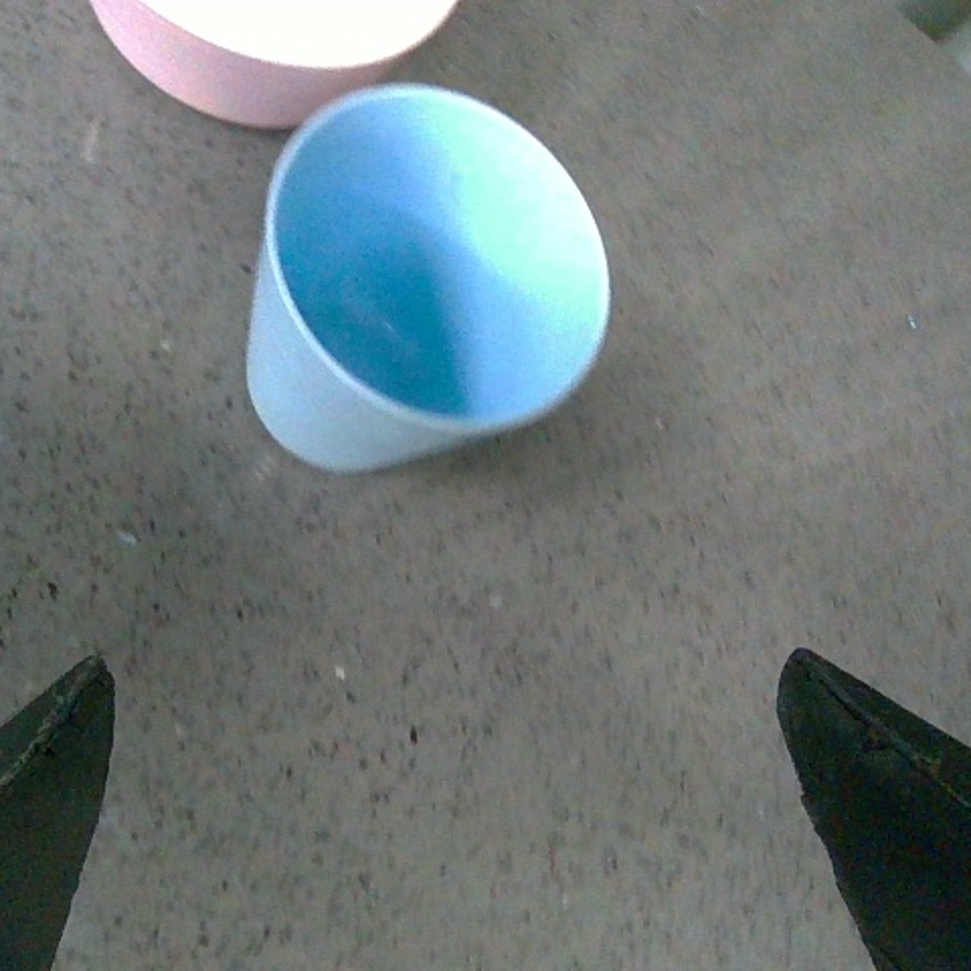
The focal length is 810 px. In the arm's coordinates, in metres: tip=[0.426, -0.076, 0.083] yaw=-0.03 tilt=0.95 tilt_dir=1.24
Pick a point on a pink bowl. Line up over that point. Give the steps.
Pink bowl: at (257, 61)
Where the gripper would land: (214, 736)
Gap right in the picture ~ -0.017 m (as if seen from straight overhead; perspective puts the point's pixel right of the landing spot)
Gap up in the picture ~ 0.166 m
Picture right, in the arm's axes = (cos(yaw), sin(yaw)) = (cos(-0.03), sin(-0.03)) = (1.000, -0.030)
Picture up, in the arm's axes = (-sin(yaw), cos(yaw)) = (0.030, 1.000)
Move = gap right * picture right + gap up * picture up = -0.017 * (1.000, -0.030) + 0.166 * (0.030, 1.000) = (-0.012, 0.167) m
New position = tip + move = (0.426, -0.076) + (-0.012, 0.167) = (0.414, 0.091) m
Distance to move = sqrt((-0.012)**2 + 0.167**2) = 0.167 m
Lined up already (within 0.02 m)? 0.167 >= 0.02, so no
